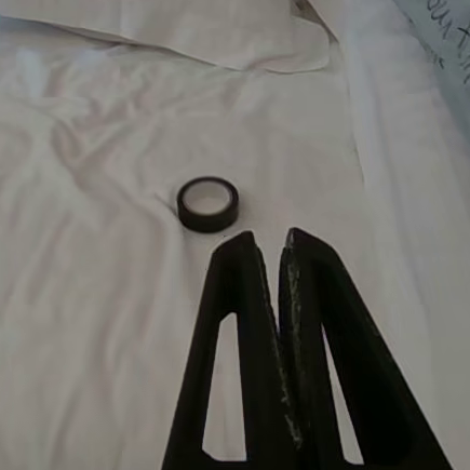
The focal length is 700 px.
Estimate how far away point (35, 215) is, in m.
0.606
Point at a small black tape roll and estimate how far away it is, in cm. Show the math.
Pixel: (211, 220)
Endpoints: (177, 205), (239, 205)
Apparent span = 239 − 177 = 62 px
True span ≈ 5.5 cm
Distance from the camera = focal length × true span ÷ apparent span = 700 × 5.5 ÷ 62 = 62.1 cm
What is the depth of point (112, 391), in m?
0.477
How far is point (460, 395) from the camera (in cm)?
42.5
